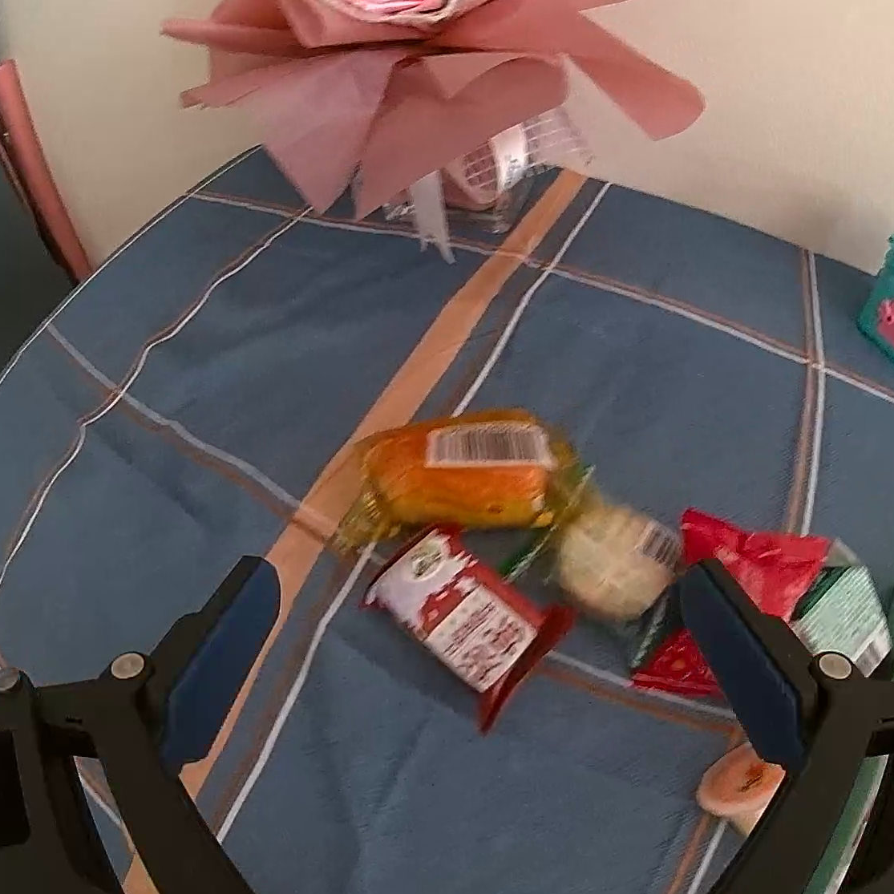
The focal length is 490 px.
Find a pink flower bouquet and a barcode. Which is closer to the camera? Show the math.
Pink flower bouquet: at (392, 29), depth ≈ 17.8 cm
Barcode: at (472, 445), depth ≈ 20.0 cm
Compare the depths: 17.8 < 20.0
Closer to the camera: pink flower bouquet
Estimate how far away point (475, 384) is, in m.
0.276
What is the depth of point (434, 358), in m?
0.287
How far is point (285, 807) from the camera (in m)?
0.152
